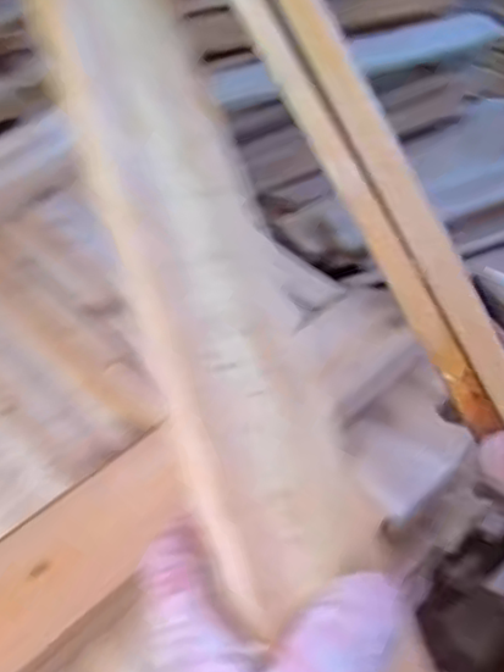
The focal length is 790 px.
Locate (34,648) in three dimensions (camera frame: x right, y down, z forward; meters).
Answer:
(-0.105, 0.150, 0.384)

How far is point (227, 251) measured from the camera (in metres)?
0.309

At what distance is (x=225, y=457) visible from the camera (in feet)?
0.939

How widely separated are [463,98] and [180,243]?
0.919 m

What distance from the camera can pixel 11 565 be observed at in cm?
41.2

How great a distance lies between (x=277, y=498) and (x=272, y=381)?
4.3 cm

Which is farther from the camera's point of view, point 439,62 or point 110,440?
point 439,62

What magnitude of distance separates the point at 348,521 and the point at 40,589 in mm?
186

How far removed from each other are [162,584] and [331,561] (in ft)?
0.199

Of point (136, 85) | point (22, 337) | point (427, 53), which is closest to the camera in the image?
point (136, 85)

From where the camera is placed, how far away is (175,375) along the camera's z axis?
28.8 cm

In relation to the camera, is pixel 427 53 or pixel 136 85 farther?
pixel 427 53

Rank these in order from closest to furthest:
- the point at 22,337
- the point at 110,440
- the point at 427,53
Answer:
the point at 110,440 → the point at 22,337 → the point at 427,53

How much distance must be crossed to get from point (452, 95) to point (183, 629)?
0.969 m

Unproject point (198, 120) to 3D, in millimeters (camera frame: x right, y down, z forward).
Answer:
(-23, -92, 328)

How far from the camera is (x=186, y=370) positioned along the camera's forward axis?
0.290 metres

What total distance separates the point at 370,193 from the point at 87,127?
12.9cm

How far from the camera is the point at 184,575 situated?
0.914 feet

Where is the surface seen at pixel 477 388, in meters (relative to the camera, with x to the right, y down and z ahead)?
(0.100, 0.023, 0.357)

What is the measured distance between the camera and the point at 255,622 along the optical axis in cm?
27.2

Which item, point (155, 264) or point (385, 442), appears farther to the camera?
point (385, 442)

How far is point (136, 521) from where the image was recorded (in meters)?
0.412

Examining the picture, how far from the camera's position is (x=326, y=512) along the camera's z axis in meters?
0.296
